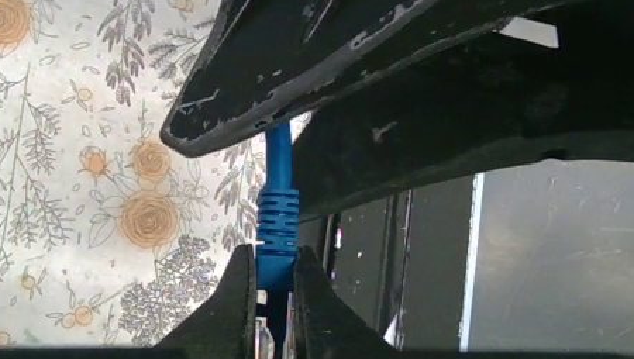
Input: What is the direct line distance between the point at (93, 162) and the point at (589, 217) (cm)? Format: JSON
Output: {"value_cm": 43.9}
Input: What is the direct line distance between the blue plug at (275, 240) and the point at (148, 30) (cm)? Format: JSON
Output: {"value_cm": 34.7}
Input: What is the direct line distance between the point at (321, 165) and the point at (545, 165) (cm)? Format: JSON
Output: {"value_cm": 43.9}
Input: What is the direct line distance between the point at (95, 13) and the point at (26, 258) (cm)? Format: JSON
Output: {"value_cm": 17.7}
Input: I want to know how far the point at (589, 217) is from the camera. Report lengths in cm. Format: JSON
Output: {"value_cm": 57.0}
Input: Tell me the depth offset from the point at (321, 165) to the point at (26, 258). Report lengths in cm. Format: JSON
Output: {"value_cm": 22.2}
